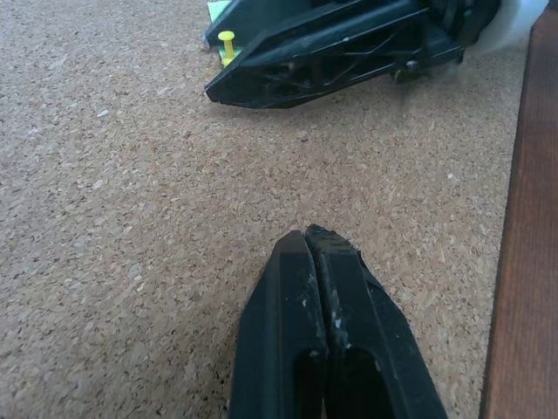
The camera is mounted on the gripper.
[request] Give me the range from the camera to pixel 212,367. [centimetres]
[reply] 8.4 cm
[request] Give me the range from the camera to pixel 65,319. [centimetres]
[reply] 8.8 cm
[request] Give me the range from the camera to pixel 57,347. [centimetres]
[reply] 8.4 cm
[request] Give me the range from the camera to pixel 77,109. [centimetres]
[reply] 13.1 cm
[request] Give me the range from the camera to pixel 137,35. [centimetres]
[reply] 16.4 cm
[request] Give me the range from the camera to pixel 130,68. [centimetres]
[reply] 14.9 cm
